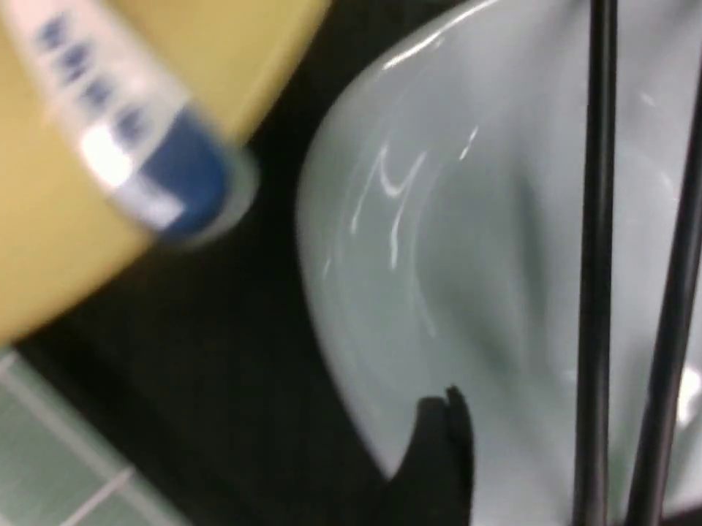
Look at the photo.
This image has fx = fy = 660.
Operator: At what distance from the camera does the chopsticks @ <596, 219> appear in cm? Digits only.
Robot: 16.7
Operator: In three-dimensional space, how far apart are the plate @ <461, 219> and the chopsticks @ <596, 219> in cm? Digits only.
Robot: 3.5
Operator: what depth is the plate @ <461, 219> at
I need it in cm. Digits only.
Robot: 17.5
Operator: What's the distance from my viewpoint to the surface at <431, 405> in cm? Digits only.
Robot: 10.8
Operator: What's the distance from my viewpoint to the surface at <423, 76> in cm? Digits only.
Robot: 16.7
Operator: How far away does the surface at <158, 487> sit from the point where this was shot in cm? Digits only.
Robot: 20.5
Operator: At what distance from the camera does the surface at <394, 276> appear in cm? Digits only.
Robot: 18.0
